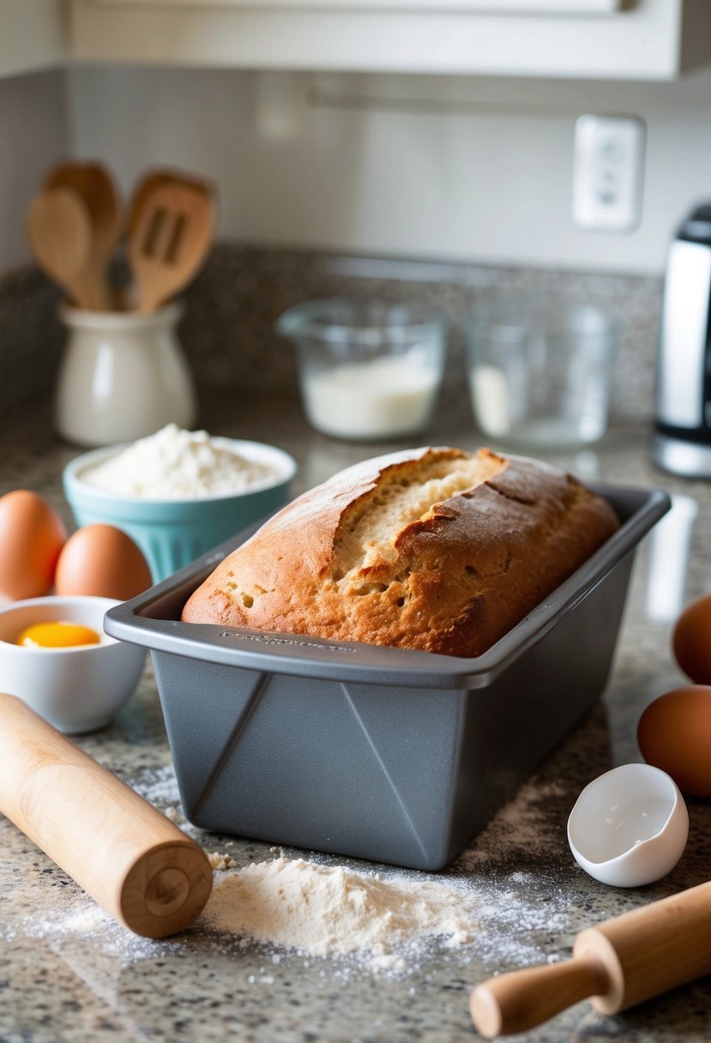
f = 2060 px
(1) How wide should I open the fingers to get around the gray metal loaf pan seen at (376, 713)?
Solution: 14.6 cm, roughly.
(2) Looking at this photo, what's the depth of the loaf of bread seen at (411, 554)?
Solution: The camera is 84.1 cm from the loaf of bread seen at (411, 554).
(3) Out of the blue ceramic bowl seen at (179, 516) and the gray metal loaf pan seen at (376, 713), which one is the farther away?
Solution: Farther: the blue ceramic bowl
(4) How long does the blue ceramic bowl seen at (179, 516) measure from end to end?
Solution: It's about 10.7 cm long.
